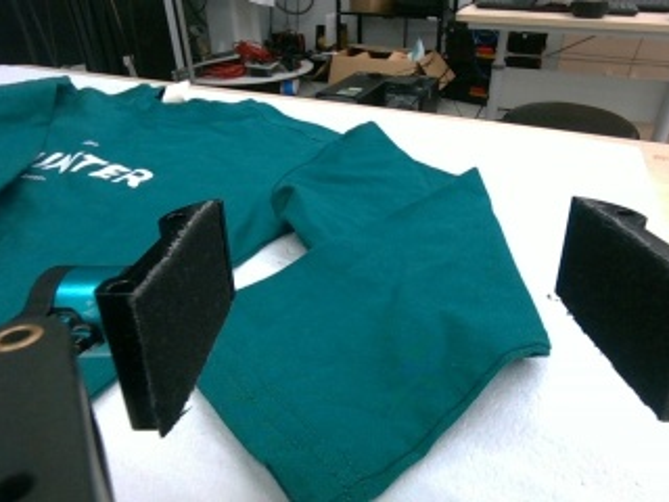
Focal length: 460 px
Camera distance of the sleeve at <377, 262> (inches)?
Maybe 9.0 inches.
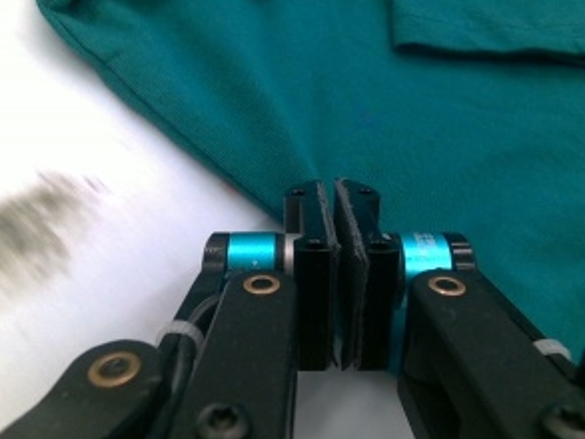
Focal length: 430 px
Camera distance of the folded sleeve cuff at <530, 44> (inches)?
Maybe 6.0 inches.
